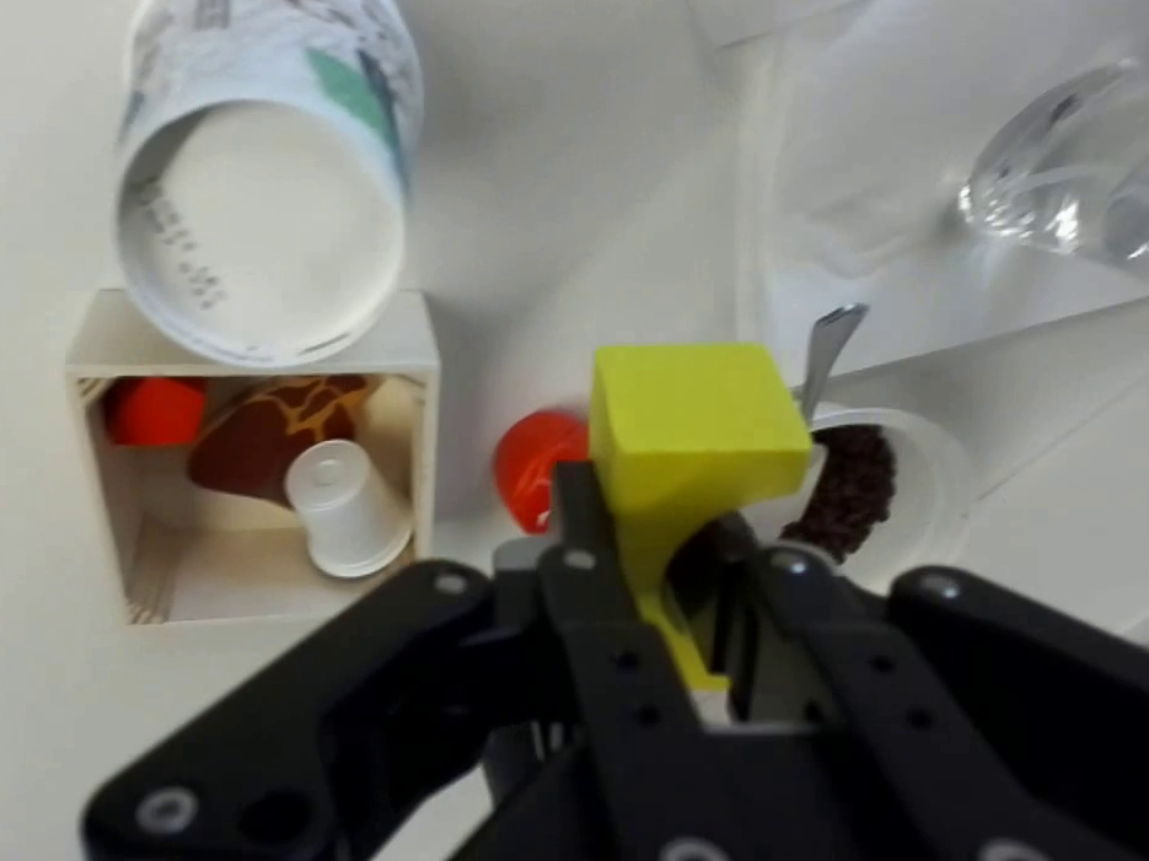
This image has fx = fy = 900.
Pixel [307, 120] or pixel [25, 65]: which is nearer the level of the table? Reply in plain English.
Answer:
It's pixel [25, 65].
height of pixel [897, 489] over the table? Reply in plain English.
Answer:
It's 0.022 m up.
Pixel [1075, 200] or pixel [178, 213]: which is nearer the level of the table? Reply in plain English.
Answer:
Pixel [1075, 200] is lower.
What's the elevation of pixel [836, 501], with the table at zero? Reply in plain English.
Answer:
It's 0.023 m up.
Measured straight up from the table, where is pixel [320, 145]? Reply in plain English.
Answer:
It's 0.162 m up.
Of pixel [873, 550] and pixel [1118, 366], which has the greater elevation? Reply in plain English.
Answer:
It's pixel [873, 550].
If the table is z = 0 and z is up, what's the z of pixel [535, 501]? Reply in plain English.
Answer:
It's 0.045 m up.
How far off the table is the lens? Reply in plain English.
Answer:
It's 0.344 m up.
